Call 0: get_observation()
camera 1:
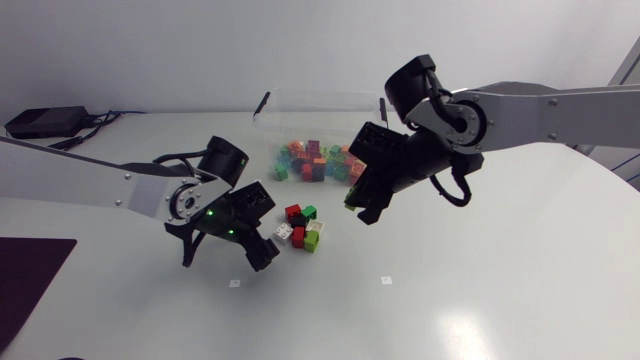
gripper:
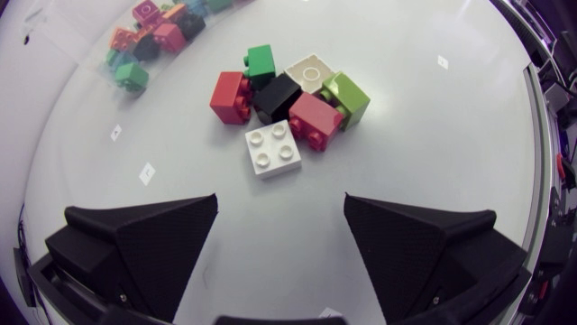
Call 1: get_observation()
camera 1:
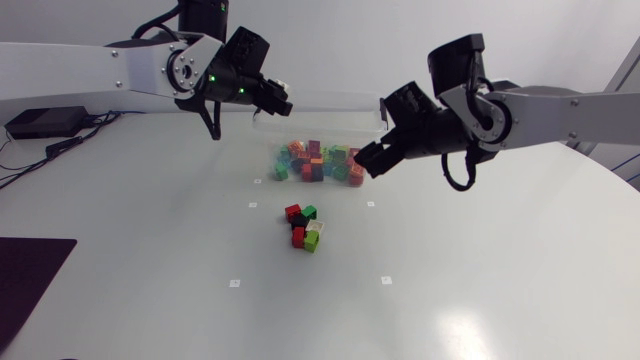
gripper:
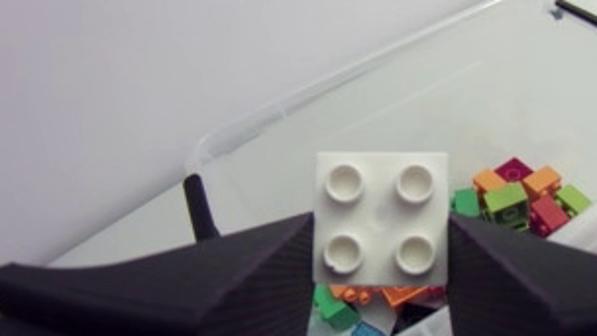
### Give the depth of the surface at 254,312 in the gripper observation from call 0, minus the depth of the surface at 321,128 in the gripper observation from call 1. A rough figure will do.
-18 cm

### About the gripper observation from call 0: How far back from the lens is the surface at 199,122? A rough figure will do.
17 cm

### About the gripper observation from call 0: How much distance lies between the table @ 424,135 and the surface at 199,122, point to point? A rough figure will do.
20 cm

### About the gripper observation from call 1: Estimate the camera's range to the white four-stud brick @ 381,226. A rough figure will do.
10 cm

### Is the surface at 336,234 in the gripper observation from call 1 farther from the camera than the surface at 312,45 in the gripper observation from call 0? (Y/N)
N

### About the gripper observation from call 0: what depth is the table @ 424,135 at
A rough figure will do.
15 cm

